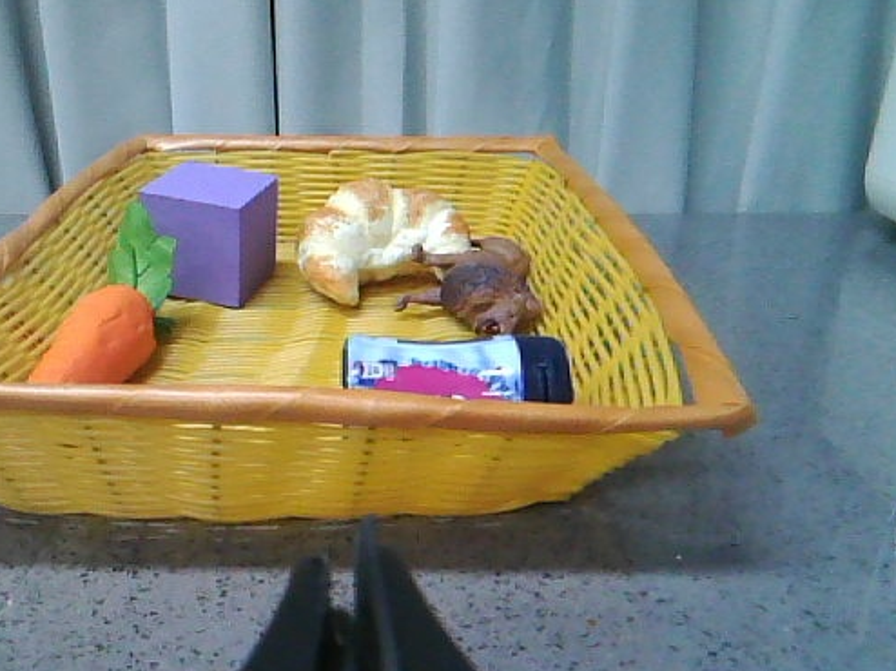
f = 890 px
Would turning the camera left swing it away from or toward the toy carrot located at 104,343?
Answer:
toward
If the photo is rotated 90 degrees clockwise, which ends up farther right: the toy carrot or the croissant?
Answer:
the croissant
Someone behind the camera is looking at the croissant. Which way should they turn their head to see the toy carrot, right or left?
Answer:
left
To carry the purple cube located at 220,209 over to the croissant, should the arm head toward the right side of the frame?
Answer:
yes
